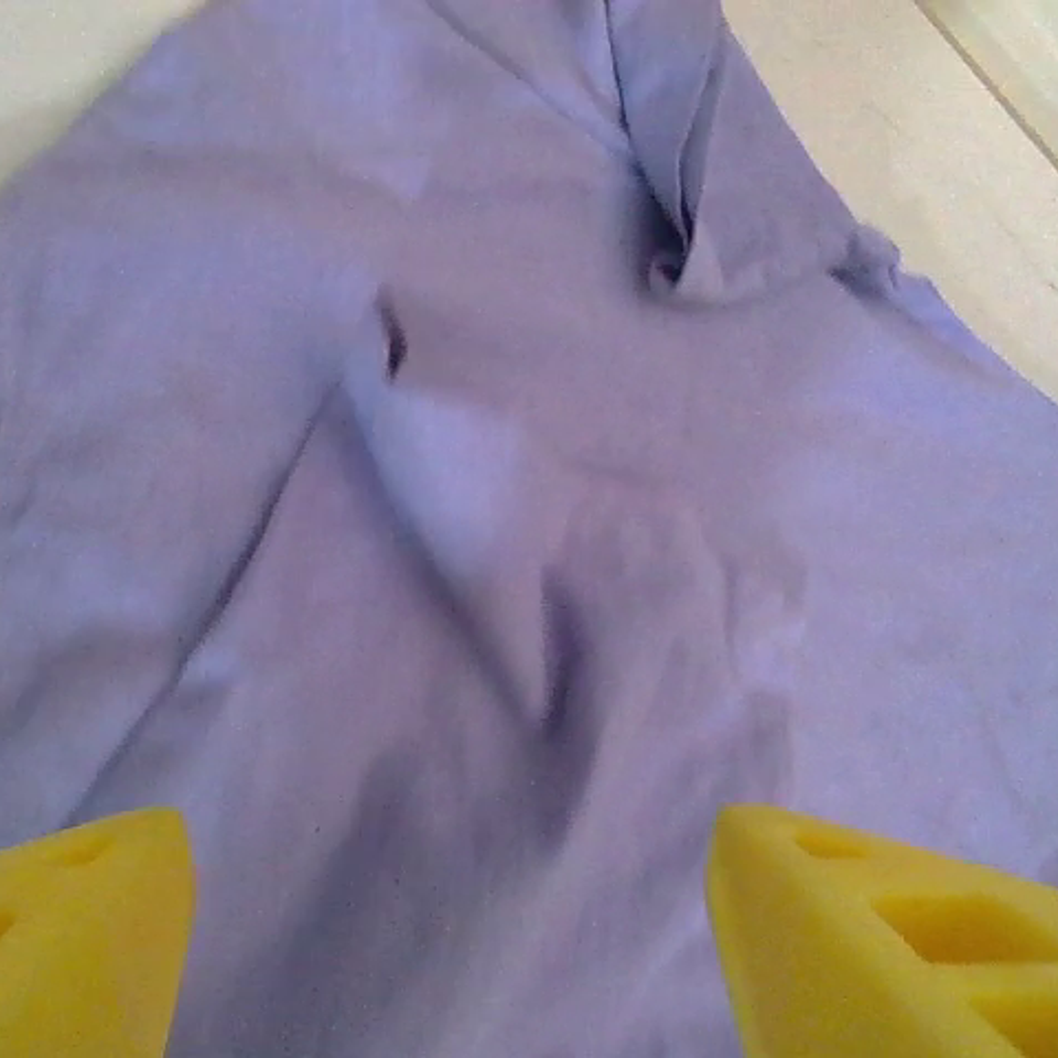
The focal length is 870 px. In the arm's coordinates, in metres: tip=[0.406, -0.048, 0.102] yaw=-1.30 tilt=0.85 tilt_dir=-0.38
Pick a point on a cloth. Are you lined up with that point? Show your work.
Cloth: pixel (422, 461)
Spot straight below the gripper: (199, 788)
Offset right in the image: about 0.048 m
Offset up in the image: about 0.069 m
Image right, in the arm's axes = (cos(yaw), sin(yaw)) = (cos(-1.30), sin(-1.30)) = (0.267, -0.964)
Image up, in the arm's axes = (-sin(yaw), cos(yaw)) = (0.964, 0.267)
Move = offset right * image right + offset up * image up = 0.048 * (0.267, -0.964) + 0.069 * (0.964, 0.267) = (0.079, -0.028) m
New position = tip + move = (0.406, -0.048) + (0.079, -0.028) = (0.485, -0.076) m
Distance to move = sqrt(0.079^2 + (-0.028)^2) = 0.084 m
Lined up (within 0.02 m)? 0.084 >= 0.02, so no
